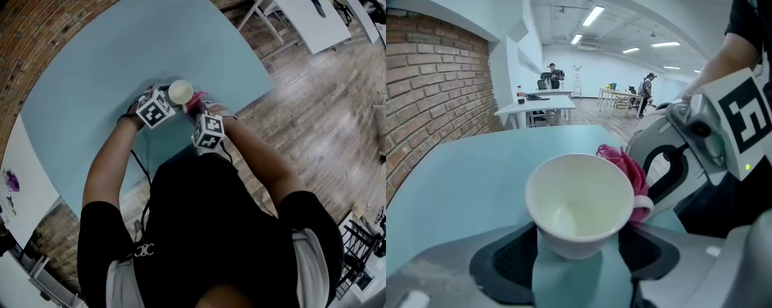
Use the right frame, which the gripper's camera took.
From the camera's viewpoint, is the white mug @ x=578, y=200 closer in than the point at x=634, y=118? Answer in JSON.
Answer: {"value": true}
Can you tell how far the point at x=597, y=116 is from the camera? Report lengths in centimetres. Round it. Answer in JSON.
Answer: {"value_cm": 307}
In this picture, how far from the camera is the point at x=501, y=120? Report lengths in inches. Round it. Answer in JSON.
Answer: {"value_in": 43}
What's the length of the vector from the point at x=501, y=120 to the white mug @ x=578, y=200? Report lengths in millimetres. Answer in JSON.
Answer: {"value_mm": 1371}
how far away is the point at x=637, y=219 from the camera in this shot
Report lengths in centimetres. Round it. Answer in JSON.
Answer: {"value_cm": 10}
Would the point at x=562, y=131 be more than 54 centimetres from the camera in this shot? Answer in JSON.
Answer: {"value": false}
